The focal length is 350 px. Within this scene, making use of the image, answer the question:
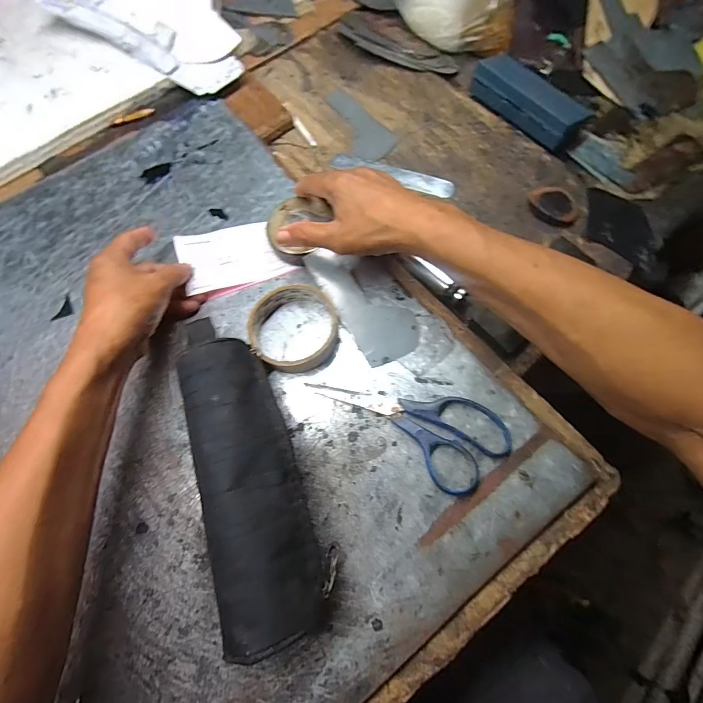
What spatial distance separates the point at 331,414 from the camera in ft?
1.05

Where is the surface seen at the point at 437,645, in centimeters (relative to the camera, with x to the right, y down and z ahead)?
(6.3, 21.6, 25.9)

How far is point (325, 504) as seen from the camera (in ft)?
0.96

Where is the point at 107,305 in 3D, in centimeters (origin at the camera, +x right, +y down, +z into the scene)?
(-18.8, -3.5, 27.2)

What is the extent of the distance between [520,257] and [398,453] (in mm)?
181

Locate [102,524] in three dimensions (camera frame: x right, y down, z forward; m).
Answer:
(-0.211, 0.146, 0.298)

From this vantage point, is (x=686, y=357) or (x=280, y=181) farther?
(x=280, y=181)

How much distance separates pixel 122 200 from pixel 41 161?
5.22 inches

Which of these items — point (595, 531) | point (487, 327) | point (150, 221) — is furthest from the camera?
point (595, 531)

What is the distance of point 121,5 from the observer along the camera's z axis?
0.47 m

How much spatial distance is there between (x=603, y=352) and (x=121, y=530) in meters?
0.39

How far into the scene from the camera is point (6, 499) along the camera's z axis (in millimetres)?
206

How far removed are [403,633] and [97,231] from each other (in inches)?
19.56

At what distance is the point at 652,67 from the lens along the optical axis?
50.0 cm

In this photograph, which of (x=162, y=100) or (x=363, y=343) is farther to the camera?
(x=162, y=100)

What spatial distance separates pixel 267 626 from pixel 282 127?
530 millimetres

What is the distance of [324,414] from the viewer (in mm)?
321

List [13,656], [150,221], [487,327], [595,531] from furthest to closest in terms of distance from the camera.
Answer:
[595,531] → [150,221] → [487,327] → [13,656]

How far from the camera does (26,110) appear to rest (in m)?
0.45

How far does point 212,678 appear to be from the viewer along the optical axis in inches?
10.18

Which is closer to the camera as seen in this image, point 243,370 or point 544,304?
point 544,304

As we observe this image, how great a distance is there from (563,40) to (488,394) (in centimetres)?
57.5

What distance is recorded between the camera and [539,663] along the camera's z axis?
37.8cm
